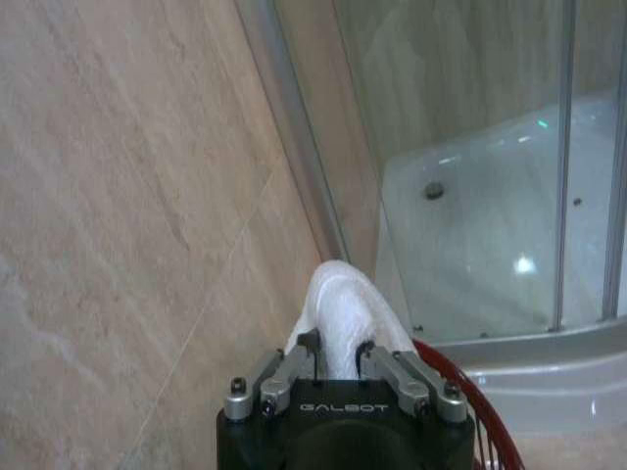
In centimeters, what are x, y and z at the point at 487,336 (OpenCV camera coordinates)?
(33.6, 14.7, 62.7)

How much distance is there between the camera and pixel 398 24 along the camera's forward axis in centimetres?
42.3

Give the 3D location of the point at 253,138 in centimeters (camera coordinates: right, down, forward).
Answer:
(-8.2, -9.5, 41.1)

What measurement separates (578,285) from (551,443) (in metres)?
0.28

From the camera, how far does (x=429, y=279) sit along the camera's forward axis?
1.940ft

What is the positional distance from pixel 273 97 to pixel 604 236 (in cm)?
55.6

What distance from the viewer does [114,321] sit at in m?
0.23

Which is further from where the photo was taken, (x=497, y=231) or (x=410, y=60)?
(x=497, y=231)

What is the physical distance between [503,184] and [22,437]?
1.854ft

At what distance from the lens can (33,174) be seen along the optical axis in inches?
7.50

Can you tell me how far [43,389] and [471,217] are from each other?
21.29 inches

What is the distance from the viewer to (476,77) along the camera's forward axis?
433 mm

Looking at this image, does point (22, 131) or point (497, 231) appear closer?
point (22, 131)

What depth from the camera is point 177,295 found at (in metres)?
0.28

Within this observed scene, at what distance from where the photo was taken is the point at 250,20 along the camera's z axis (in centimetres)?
42.4

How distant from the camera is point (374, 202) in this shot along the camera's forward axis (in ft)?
1.78

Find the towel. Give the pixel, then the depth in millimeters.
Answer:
(341, 313), 198 millimeters

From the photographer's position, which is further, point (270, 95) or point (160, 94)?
point (270, 95)
